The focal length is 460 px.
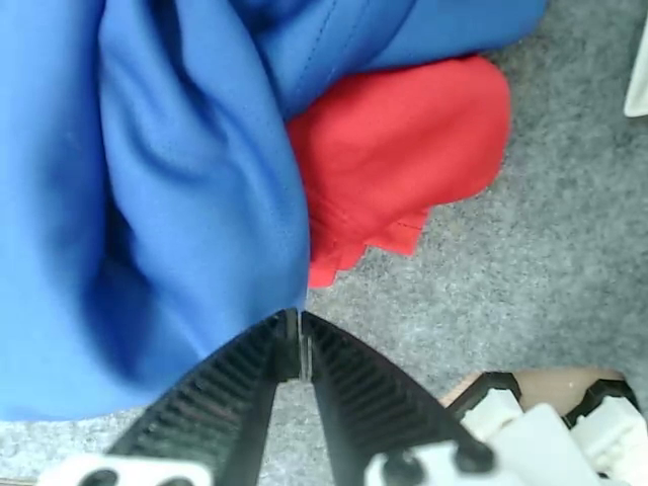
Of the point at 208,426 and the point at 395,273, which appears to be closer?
the point at 208,426

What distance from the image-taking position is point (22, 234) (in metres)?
0.10

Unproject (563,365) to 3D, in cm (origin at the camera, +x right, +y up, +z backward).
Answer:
(10.8, -5.4, -20.6)

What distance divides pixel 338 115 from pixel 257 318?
60mm

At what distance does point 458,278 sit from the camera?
7.44 inches

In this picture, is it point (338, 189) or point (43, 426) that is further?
point (43, 426)

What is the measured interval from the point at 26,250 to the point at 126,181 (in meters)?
0.03

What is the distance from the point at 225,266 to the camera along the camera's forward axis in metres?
0.12

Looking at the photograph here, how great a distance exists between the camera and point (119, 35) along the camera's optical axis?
95mm

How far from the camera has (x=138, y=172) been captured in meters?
0.11

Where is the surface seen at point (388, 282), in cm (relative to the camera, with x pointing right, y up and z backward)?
(2.7, -1.6, -19.0)

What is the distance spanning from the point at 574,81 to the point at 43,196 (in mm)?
167

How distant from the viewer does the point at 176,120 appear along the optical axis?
0.10 metres

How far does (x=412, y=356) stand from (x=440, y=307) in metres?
0.03

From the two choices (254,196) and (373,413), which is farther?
(254,196)

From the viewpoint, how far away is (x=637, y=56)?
158 mm

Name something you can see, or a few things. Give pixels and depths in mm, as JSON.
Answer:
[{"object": "blue shirt", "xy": [152, 183], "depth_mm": 107}, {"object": "red shirt", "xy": [404, 151], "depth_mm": 129}]

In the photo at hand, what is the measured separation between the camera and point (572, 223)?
182 mm
